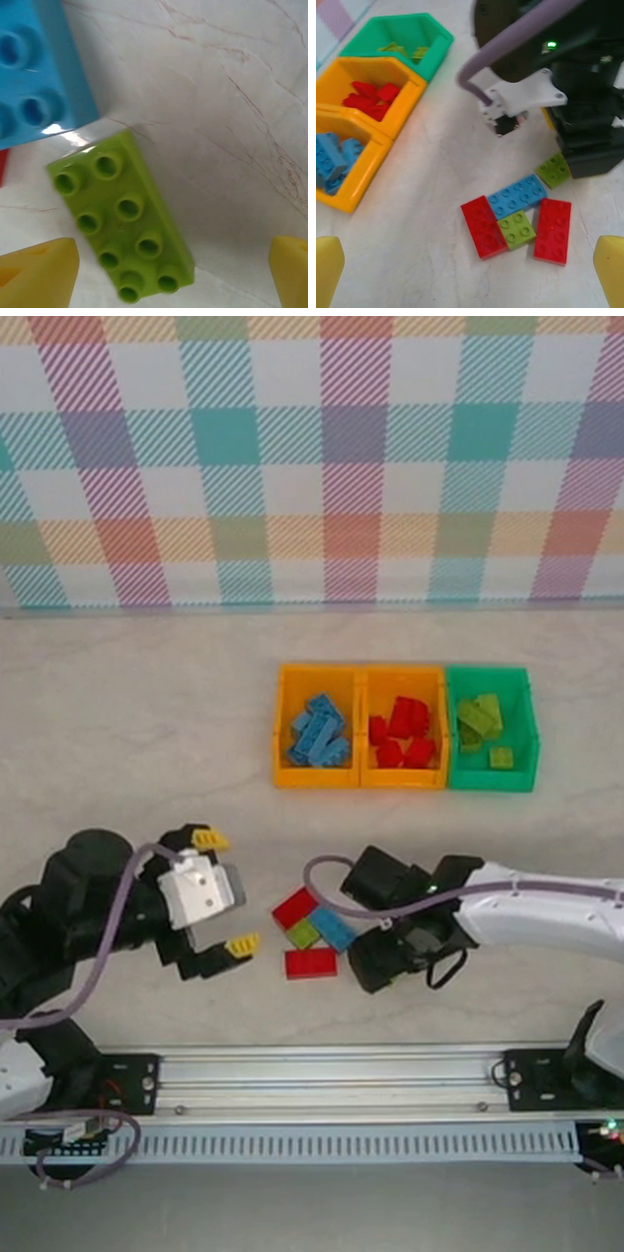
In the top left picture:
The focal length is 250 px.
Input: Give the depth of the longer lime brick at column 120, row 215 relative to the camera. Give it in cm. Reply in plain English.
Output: It's about 8.6cm away.
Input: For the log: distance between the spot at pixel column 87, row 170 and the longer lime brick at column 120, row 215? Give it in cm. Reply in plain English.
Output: Looks like 1.9cm.
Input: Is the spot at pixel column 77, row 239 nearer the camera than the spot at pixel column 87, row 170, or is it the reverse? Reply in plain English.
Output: I'd say the spot at pixel column 87, row 170.
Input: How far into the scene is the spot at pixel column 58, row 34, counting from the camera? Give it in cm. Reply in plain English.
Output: I'd say 7.5cm.
